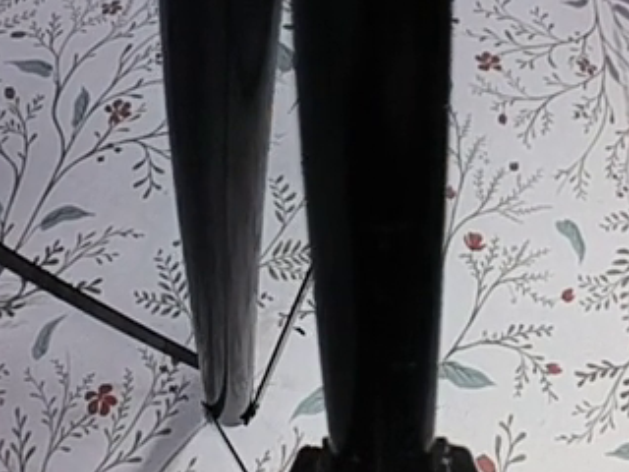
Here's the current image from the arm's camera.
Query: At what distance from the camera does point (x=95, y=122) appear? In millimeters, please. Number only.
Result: 353
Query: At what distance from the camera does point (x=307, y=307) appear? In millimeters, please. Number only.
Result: 313
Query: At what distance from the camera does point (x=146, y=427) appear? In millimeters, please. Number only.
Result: 273
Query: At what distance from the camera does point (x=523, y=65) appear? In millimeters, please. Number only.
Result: 421
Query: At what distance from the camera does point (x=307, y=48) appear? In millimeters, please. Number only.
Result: 50
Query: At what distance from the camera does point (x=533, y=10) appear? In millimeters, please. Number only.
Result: 459
